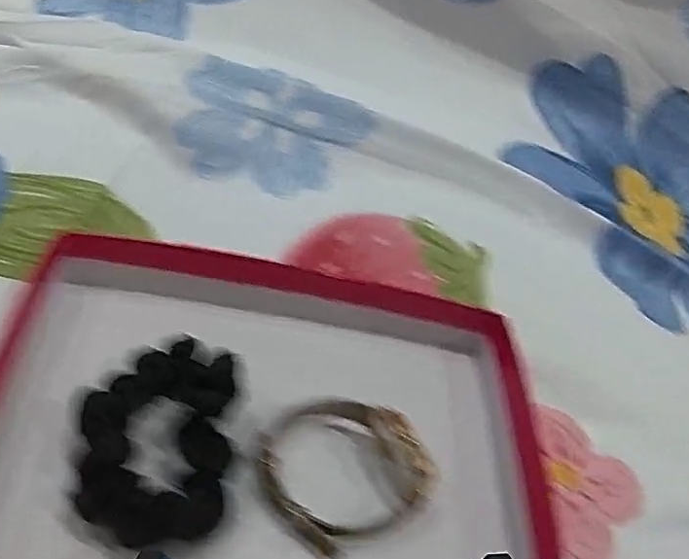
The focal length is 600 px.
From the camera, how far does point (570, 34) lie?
16.74 inches

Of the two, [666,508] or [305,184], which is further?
[305,184]

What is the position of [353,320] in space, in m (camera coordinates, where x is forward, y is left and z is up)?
(0.274, -0.004, -0.019)

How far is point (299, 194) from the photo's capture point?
0.332m

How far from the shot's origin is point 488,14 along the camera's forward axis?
1.350 feet

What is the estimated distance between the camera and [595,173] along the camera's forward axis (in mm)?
441

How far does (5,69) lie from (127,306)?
189mm

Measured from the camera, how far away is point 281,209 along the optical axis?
32.2 cm

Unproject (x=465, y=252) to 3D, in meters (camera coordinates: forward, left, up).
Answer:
(0.327, -0.066, 0.016)

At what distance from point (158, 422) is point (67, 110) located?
206 mm

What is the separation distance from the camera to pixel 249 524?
0.632 feet

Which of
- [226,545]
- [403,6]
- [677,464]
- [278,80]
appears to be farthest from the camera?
[403,6]

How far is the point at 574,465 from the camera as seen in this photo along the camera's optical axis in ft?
0.844

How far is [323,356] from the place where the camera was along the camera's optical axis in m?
0.258

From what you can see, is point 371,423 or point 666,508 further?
point 666,508

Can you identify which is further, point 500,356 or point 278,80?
point 278,80

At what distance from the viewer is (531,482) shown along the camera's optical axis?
0.218 metres

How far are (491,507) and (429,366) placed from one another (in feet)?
0.241

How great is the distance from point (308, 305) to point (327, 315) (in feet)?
0.033

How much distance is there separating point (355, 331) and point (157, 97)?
177 millimetres

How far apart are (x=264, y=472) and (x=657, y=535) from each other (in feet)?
0.632

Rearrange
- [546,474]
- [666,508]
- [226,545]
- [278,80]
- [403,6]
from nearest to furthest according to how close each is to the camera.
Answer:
1. [226,545]
2. [546,474]
3. [666,508]
4. [278,80]
5. [403,6]

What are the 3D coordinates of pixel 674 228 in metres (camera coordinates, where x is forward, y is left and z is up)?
(0.451, -0.275, 0.055)
